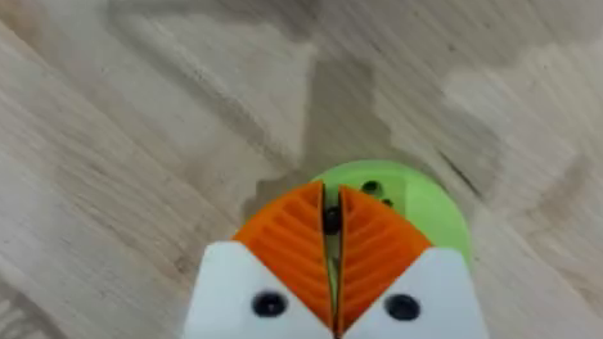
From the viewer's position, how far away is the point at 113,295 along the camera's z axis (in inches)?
9.19

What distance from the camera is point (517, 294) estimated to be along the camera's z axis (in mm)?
229

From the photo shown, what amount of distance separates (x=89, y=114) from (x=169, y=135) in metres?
0.035

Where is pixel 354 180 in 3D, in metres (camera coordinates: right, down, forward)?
(0.022, 0.005, 0.193)

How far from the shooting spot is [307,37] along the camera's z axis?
0.197 m

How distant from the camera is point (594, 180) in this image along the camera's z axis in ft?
0.693

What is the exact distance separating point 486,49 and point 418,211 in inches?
2.93

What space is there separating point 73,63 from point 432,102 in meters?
0.153

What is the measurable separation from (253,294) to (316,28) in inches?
4.42

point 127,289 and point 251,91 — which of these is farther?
point 127,289

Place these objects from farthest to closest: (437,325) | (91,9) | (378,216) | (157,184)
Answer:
(157,184) > (91,9) > (378,216) > (437,325)

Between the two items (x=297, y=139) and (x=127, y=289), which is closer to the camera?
(x=297, y=139)

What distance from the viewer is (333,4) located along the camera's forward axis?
193 millimetres

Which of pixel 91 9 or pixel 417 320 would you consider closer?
pixel 417 320

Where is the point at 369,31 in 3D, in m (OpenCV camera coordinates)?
(0.028, -0.057, 0.196)

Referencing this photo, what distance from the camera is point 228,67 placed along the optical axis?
0.201m

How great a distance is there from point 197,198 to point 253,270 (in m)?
0.076

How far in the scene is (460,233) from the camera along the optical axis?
0.638 ft

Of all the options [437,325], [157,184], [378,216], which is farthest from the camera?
[157,184]

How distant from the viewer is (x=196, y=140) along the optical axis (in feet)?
0.692

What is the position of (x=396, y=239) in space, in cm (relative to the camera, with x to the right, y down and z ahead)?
(3.4, 2.5, 16.4)

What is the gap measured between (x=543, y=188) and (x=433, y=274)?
0.101 m

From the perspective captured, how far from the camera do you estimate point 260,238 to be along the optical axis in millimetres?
166
